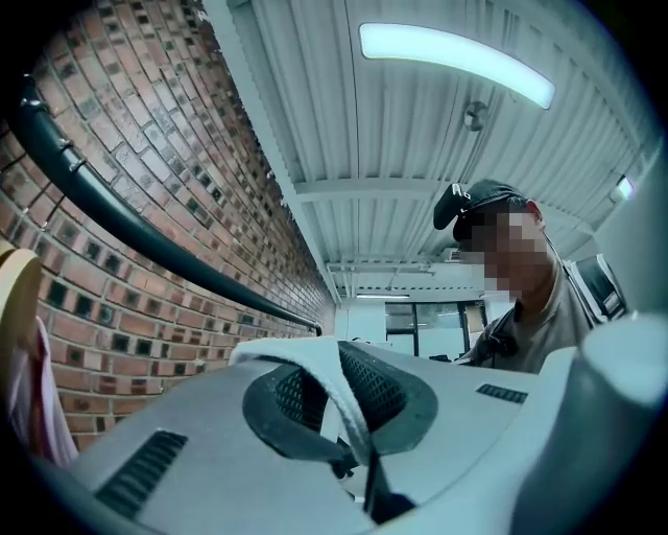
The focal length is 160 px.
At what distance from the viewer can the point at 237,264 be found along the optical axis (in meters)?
0.70

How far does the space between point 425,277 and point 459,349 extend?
8.519 ft

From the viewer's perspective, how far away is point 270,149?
35.31 inches

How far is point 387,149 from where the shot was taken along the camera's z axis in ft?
3.79

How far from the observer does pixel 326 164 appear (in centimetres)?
135.4

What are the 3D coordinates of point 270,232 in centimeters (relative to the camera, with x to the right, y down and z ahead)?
(-41.2, -22.1, 100.5)

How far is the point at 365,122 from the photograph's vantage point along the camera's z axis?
97.0 cm

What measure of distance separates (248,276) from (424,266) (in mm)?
2421

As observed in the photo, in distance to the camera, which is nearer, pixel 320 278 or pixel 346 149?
pixel 346 149

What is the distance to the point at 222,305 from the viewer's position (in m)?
0.60

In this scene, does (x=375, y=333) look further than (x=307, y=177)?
Yes

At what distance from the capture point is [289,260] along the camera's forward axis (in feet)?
4.33

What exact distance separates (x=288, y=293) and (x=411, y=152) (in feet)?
5.39

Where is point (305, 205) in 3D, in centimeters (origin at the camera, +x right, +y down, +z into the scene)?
(-32.9, -72.9, 182.8)

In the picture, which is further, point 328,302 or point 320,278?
point 328,302

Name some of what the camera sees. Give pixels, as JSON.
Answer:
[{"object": "person", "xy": [510, 281]}, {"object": "rail", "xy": [137, 226]}]

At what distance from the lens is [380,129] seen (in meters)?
1.01

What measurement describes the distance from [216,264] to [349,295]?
3583 millimetres
